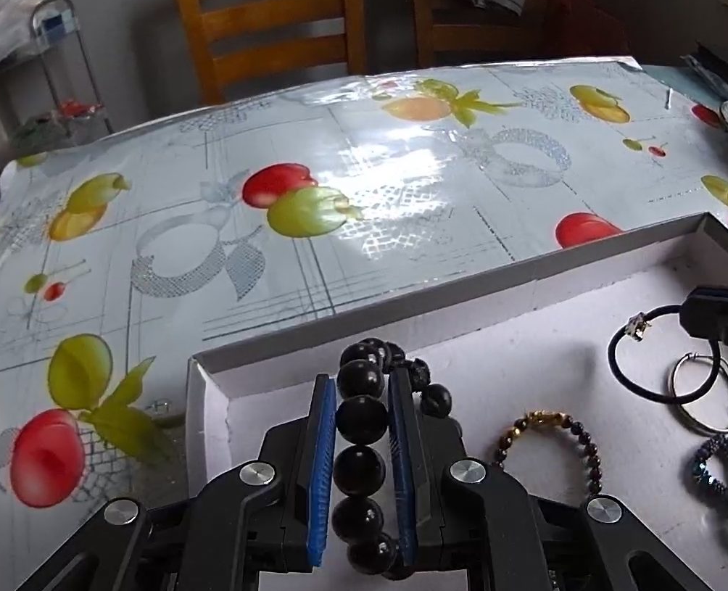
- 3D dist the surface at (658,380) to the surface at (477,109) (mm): 288
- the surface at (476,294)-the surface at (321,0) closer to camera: surface at (476,294)
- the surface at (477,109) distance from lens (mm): 374
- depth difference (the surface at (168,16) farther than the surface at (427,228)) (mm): 615
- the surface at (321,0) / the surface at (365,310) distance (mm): 958
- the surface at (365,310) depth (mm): 181
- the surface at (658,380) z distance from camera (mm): 185
